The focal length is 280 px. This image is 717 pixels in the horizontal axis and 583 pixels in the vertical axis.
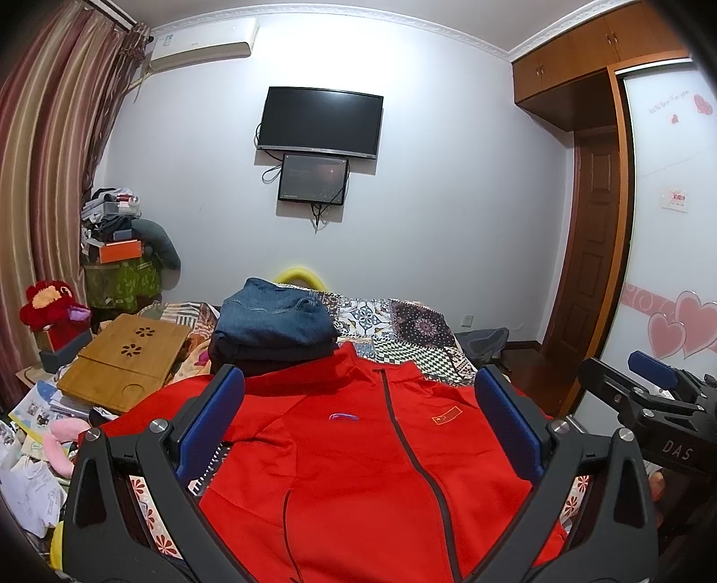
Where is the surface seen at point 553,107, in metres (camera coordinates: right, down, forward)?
(1.390, -1.291, 1.260)

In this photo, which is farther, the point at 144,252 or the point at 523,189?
the point at 523,189

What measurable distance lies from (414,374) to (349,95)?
1.54 meters

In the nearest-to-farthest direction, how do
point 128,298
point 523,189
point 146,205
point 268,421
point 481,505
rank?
point 481,505 < point 268,421 < point 128,298 < point 146,205 < point 523,189

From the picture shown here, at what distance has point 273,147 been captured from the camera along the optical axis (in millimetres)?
1382

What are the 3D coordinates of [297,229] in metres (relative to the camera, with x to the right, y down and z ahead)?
(-0.375, -0.353, 1.598)

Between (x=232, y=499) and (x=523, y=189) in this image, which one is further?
(x=523, y=189)

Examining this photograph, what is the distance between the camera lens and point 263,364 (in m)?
0.48

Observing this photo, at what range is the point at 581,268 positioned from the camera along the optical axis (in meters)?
1.56

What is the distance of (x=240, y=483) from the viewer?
266mm

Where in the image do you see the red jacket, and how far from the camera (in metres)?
(359, 471), 0.312 metres

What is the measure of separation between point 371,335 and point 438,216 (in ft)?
3.68

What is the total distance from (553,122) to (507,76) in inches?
20.30

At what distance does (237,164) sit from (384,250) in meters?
1.07

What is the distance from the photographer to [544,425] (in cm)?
6.6

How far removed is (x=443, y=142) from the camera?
5.045ft

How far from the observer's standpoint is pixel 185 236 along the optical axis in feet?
4.92

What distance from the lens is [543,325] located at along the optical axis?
1.99 m
